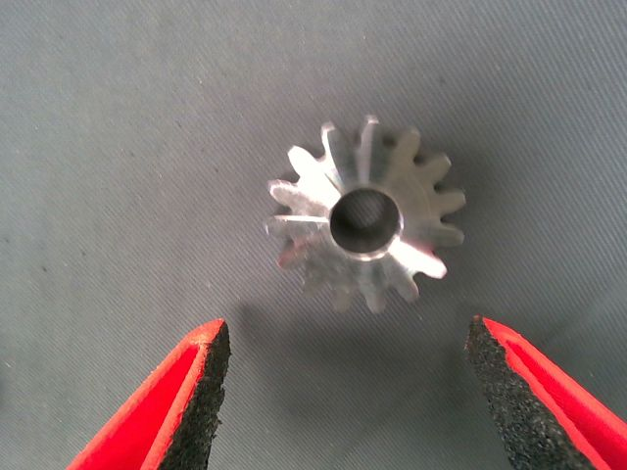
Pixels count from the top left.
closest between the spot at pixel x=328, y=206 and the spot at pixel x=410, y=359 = spot at pixel x=328, y=206
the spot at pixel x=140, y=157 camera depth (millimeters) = 100
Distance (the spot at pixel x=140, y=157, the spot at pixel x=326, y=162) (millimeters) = 51
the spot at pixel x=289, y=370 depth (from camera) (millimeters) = 118
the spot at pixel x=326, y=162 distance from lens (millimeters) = 89
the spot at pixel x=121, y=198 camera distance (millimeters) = 103
